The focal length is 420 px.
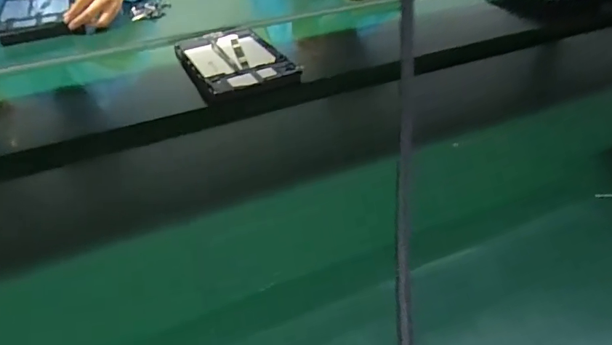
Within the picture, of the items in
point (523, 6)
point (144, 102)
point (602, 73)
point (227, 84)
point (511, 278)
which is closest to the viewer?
point (511, 278)

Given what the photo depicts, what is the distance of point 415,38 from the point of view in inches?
44.23

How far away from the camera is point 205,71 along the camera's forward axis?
2.319 ft

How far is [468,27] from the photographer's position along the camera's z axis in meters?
1.04

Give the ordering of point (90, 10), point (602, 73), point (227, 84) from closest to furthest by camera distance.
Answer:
point (227, 84) → point (90, 10) → point (602, 73)

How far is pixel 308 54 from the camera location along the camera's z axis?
1.22 metres

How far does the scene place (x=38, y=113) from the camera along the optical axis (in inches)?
42.28

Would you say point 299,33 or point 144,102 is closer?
point 299,33

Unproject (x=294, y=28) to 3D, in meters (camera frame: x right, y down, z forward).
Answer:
(-0.033, -0.397, 1.167)

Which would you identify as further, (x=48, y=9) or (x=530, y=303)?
(x=48, y=9)

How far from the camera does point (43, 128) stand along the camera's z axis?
1.12 meters

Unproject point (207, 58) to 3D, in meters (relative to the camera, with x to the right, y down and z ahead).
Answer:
(-0.172, -0.198, 0.740)

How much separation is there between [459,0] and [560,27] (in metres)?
0.24

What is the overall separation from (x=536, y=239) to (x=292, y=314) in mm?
288

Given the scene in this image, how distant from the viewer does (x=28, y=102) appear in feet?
3.38

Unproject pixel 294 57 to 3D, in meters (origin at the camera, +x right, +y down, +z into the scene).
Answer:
(-0.034, -0.326, 1.210)

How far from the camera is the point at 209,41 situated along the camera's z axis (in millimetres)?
795

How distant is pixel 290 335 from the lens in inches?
13.95

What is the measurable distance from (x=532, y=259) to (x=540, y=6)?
705 mm

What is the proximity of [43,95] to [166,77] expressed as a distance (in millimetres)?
342

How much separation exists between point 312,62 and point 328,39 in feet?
0.26

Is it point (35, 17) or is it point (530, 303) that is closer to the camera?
point (530, 303)

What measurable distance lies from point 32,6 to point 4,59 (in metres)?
0.17
